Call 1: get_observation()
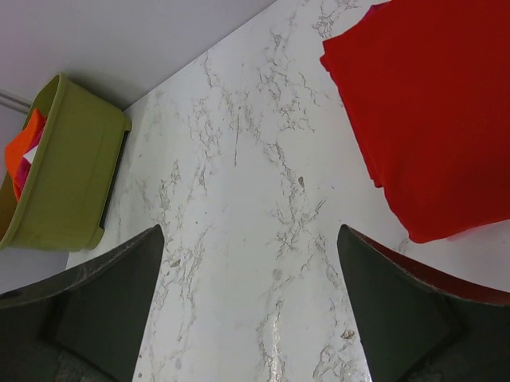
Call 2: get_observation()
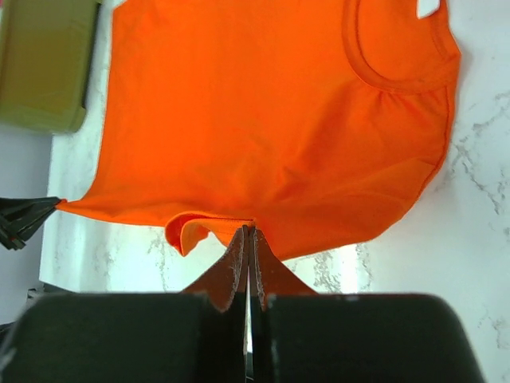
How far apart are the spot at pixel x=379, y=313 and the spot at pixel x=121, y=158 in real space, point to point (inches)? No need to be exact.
about 22 inches
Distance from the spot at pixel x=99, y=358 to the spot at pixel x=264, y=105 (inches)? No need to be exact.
about 14 inches
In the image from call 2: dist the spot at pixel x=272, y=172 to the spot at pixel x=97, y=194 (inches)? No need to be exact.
about 14 inches
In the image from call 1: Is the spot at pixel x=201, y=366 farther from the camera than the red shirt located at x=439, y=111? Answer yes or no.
yes
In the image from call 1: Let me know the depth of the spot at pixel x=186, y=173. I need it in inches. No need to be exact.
about 20 inches
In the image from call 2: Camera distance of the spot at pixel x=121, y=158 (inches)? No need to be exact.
about 21 inches
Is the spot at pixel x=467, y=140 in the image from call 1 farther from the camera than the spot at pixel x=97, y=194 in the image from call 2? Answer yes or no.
no
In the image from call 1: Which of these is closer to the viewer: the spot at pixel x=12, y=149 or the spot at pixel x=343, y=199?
the spot at pixel x=343, y=199
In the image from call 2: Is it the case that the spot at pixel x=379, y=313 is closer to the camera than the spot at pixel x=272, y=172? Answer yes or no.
yes
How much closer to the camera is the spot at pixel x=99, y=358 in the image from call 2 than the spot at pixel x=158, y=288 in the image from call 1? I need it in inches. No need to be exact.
18 inches
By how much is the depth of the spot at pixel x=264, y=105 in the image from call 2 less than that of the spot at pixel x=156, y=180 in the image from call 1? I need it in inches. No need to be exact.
9 inches
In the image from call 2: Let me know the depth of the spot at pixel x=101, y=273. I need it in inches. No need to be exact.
about 22 inches
